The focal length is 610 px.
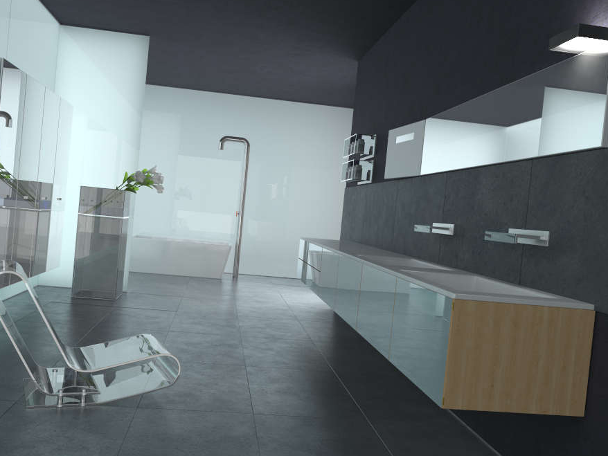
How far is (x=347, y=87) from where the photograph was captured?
11.3 metres

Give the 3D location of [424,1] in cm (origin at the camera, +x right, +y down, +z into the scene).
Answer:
(123, -232, 633)

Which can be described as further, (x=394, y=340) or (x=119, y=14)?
(x=119, y=14)

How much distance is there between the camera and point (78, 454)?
3.26 meters

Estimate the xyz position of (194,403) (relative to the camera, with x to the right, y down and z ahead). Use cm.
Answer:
(-76, 123, 428)

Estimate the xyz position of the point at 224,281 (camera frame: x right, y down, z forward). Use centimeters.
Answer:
(-150, 101, 1156)

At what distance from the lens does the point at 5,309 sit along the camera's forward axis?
4245 millimetres

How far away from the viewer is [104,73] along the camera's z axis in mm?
8858

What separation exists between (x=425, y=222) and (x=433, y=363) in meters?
2.63

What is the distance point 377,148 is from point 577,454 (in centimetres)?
510

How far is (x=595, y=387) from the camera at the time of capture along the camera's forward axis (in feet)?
9.84

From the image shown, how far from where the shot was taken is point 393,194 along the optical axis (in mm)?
6712

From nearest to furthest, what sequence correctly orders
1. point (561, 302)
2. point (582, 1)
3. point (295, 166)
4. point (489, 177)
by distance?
1. point (561, 302)
2. point (582, 1)
3. point (489, 177)
4. point (295, 166)

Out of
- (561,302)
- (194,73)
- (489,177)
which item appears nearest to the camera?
(561,302)

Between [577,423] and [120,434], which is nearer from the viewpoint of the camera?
[577,423]

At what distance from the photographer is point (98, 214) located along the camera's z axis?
8.15 meters

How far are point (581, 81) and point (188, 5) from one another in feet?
17.7

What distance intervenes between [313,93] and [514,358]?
384 inches

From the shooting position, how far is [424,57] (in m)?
6.15

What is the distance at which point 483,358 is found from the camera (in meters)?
2.97

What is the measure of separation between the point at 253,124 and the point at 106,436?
1004 cm

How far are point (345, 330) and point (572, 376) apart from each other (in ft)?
15.6
